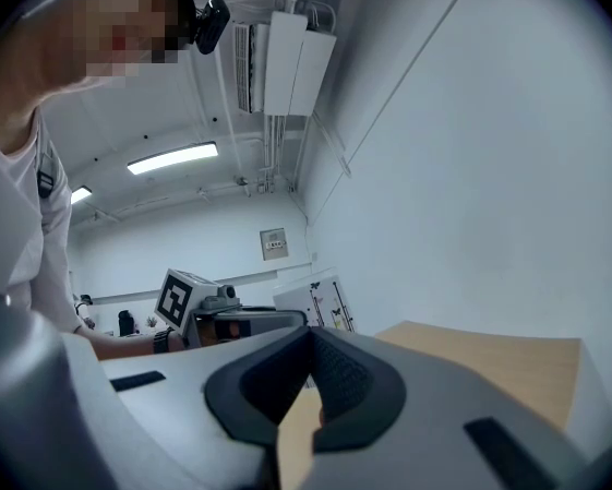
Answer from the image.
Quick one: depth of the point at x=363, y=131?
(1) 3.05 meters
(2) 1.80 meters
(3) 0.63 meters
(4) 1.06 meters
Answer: 4
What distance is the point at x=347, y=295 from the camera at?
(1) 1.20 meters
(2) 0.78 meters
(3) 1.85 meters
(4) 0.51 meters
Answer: 3
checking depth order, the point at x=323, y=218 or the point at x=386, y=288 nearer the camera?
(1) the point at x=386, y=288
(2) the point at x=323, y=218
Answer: 1
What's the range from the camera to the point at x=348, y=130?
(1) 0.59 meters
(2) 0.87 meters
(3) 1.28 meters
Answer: 3
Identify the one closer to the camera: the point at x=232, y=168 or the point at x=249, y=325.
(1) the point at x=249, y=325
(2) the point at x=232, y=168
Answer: 1
